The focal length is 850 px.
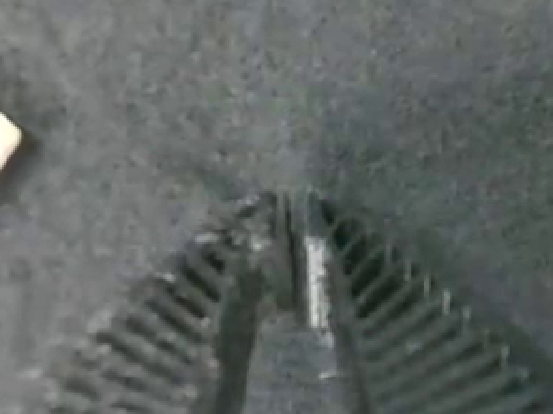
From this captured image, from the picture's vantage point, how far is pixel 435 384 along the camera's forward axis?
0.096m

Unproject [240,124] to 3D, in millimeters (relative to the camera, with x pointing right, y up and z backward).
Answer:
(-5, 12, -128)

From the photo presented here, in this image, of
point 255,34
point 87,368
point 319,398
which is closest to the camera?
point 87,368

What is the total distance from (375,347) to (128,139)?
5.2 centimetres

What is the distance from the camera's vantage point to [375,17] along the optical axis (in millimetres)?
121

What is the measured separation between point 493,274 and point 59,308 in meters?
0.069

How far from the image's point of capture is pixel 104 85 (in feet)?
0.418

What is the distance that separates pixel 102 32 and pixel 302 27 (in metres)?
0.029

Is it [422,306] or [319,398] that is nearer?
[422,306]

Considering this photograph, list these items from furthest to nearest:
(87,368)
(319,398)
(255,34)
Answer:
(319,398)
(255,34)
(87,368)

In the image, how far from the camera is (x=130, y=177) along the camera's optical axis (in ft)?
0.436

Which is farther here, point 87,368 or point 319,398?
point 319,398

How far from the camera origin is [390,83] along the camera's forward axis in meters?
0.124

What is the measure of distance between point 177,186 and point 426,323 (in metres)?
0.047

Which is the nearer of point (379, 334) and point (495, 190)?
point (379, 334)

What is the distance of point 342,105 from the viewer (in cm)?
12.6

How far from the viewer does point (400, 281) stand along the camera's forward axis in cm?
11.1

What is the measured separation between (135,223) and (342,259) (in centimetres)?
3.6

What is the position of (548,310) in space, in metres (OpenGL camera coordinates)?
(0.044, -0.017, -0.137)

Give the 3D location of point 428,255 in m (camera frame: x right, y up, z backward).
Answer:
(0.024, -0.008, -0.135)

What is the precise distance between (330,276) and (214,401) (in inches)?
0.97

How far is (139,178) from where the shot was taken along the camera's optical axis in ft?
0.436

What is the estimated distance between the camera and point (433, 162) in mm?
129
